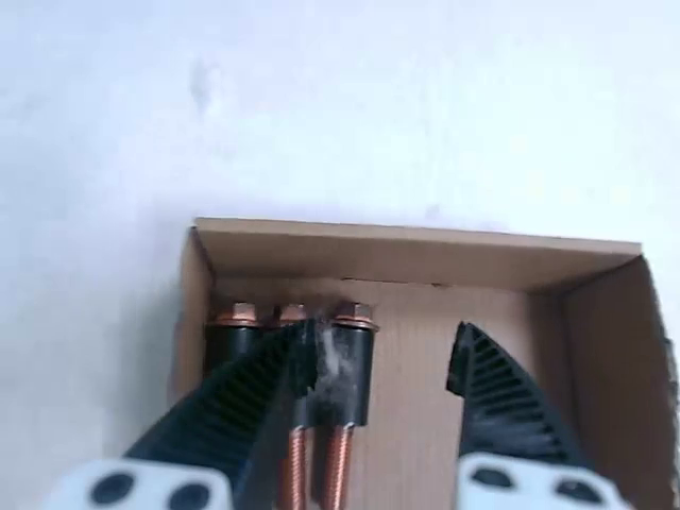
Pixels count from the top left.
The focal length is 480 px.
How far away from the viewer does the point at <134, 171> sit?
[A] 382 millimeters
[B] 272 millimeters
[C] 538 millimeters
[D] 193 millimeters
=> [D]
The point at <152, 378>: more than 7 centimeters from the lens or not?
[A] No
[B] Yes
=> [B]
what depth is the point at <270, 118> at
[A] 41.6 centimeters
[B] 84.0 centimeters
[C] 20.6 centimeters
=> [C]
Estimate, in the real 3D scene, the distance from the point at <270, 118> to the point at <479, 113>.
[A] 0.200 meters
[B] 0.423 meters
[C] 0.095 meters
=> [C]
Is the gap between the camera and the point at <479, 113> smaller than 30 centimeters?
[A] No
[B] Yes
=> [B]
